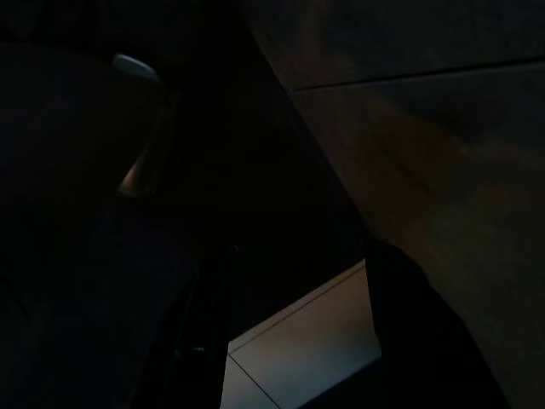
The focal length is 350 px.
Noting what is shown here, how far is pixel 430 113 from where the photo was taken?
17.3cm

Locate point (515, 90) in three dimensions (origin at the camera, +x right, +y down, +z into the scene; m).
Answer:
(0.080, -0.036, 0.115)

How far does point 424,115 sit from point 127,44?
1.728 ft

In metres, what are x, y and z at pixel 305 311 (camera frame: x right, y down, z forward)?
(0.068, 0.252, 0.778)

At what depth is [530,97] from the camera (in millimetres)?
112

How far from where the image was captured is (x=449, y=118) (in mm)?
160

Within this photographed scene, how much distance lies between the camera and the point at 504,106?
4.92 inches

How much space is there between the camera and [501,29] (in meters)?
0.10

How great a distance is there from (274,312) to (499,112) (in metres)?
0.75

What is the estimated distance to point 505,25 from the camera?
0.336 ft

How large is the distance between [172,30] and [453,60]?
1.734ft

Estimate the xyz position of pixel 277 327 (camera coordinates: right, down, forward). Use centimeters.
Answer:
(0.5, 28.8, 77.8)

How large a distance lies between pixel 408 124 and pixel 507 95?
0.278 feet

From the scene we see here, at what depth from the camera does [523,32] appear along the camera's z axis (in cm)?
9.9

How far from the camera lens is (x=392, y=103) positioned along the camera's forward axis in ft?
0.67

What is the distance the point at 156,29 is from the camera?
54.9 centimetres

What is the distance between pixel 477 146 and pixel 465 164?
21 millimetres

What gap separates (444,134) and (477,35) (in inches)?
2.57
